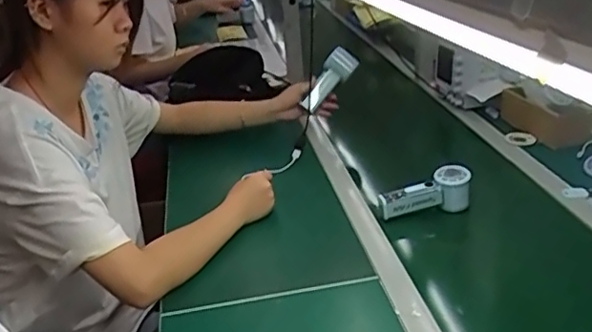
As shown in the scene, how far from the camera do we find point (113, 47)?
89.0 cm

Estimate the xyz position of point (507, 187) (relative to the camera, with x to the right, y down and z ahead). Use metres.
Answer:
(0.420, 0.043, 1.178)

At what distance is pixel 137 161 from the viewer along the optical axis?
3.816 ft

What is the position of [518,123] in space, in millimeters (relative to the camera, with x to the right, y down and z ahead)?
(435, -83, 1157)

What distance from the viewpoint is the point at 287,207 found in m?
1.031

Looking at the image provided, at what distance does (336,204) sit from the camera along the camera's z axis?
1.015 metres

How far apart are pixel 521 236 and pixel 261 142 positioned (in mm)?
550

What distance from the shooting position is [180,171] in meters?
1.188

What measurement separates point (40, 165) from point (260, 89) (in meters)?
0.733

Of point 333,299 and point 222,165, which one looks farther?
point 222,165

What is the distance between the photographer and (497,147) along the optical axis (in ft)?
3.855

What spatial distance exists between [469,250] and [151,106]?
2.564 feet

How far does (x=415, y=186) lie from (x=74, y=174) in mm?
516

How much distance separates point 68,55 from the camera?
87.5 cm

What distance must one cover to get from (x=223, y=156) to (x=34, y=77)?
40.8cm

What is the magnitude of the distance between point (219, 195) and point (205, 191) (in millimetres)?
30

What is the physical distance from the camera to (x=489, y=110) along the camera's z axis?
1.239 meters

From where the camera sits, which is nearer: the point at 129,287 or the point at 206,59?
the point at 129,287

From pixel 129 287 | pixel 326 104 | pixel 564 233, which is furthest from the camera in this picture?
pixel 326 104

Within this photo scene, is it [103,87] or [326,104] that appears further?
[326,104]

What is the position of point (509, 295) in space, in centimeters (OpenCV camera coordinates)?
(45.5, 27.6, 126.4)

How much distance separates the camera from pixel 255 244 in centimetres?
91.4

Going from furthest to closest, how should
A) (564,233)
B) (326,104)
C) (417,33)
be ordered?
1. (417,33)
2. (326,104)
3. (564,233)
